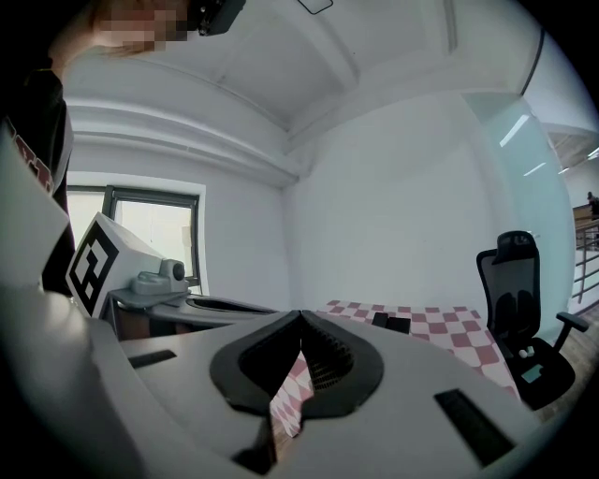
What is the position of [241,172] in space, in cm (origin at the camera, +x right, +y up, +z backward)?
(-67.5, 76.0, -144.6)

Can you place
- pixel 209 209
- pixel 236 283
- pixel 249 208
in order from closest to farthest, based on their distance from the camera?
pixel 209 209 → pixel 236 283 → pixel 249 208

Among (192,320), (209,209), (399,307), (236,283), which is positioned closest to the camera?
(192,320)

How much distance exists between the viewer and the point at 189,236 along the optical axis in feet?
4.192

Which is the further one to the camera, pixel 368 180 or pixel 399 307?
pixel 368 180

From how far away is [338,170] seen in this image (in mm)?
1435

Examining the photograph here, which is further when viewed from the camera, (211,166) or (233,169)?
(233,169)

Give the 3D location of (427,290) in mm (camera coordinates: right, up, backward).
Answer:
(1059, -426, -913)

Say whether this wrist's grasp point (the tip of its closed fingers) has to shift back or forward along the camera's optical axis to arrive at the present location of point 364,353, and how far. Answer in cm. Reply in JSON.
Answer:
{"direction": "back", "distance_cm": 6.0}

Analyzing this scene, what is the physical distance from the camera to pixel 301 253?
176.9cm

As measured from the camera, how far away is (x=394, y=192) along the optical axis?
1.097m

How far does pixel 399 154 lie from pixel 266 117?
2.011 metres

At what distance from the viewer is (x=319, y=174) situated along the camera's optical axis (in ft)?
5.207

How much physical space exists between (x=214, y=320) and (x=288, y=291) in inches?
75.73

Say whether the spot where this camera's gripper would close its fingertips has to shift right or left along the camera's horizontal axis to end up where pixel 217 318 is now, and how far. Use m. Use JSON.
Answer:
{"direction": "left", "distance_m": 0.049}

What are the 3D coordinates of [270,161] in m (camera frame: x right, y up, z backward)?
(-0.325, 0.831, -1.372)

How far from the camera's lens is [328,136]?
59.40 inches

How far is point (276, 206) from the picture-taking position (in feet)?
6.233

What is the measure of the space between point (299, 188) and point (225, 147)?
3.298 ft

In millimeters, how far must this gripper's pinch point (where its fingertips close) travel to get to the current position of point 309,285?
1678

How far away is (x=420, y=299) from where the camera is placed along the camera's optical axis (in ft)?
3.085

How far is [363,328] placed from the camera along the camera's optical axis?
0.067 metres

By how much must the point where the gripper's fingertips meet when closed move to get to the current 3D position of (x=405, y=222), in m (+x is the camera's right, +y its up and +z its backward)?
(0.909, 0.204, -0.944)

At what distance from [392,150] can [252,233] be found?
168.7cm

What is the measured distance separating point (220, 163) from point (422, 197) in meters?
1.889

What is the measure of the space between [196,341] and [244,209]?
63.69 inches

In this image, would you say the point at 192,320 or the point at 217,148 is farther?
the point at 217,148
